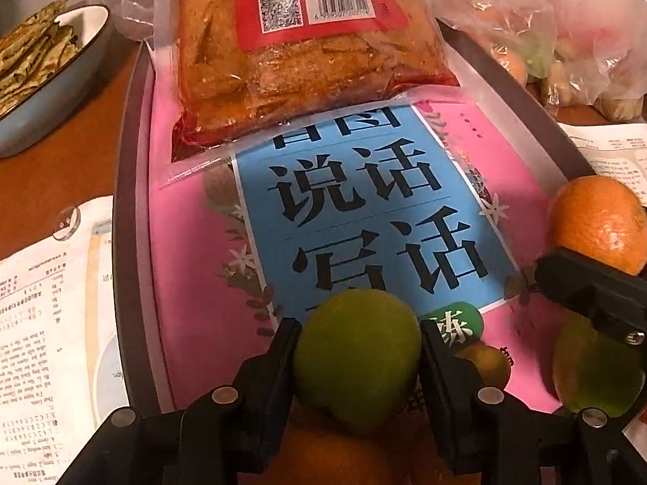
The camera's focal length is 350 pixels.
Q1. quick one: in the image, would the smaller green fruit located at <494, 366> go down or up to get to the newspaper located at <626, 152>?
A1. Up

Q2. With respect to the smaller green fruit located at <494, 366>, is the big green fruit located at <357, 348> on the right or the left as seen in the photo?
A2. Left

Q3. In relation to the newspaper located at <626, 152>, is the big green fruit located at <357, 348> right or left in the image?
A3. Left

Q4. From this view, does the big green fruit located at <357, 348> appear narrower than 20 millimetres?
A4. No

